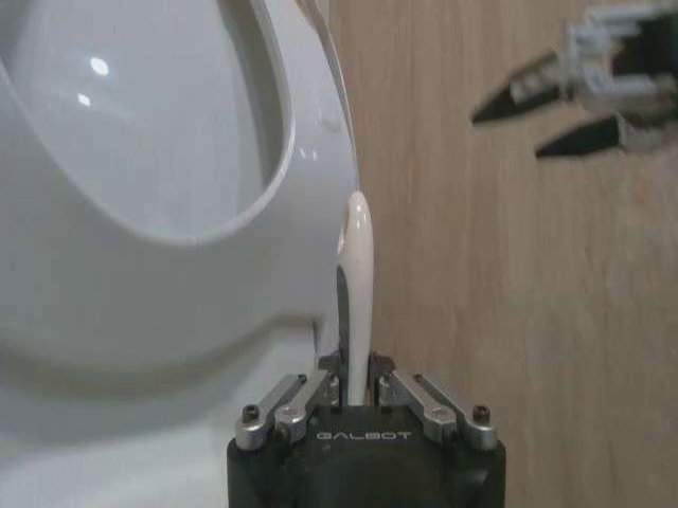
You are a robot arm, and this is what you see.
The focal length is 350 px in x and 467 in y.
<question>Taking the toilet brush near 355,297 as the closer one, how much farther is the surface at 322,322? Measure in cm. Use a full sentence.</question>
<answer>The depth gap between the toilet brush near 355,297 and the farther surface at 322,322 is 17.7 centimeters.</answer>
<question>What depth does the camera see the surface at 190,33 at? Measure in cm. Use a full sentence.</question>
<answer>The camera is separated from the surface at 190,33 by 34.1 centimeters.</answer>
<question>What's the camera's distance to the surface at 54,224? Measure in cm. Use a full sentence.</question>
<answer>Along the camera's viewing axis, the surface at 54,224 is 19.1 centimeters out.</answer>
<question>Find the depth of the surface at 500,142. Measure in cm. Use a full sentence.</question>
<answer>Seen from the camera, the surface at 500,142 lies at a depth of 56.6 centimeters.</answer>
